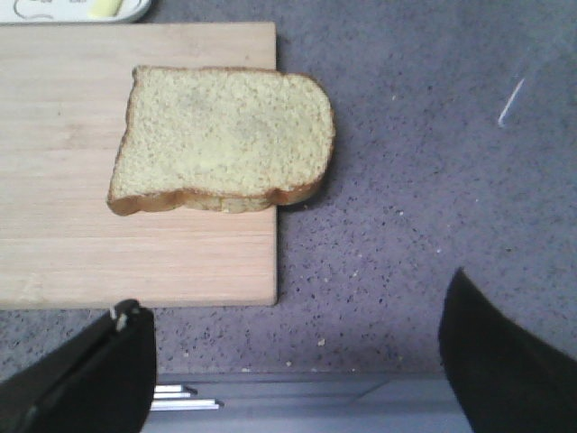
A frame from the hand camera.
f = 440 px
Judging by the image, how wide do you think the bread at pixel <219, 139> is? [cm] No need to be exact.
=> 14 cm.
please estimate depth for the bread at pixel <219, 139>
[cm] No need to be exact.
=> 29 cm.
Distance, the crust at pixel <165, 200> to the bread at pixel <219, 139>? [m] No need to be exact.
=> 0.05 m.
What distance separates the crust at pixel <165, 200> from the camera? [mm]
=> 280 mm.
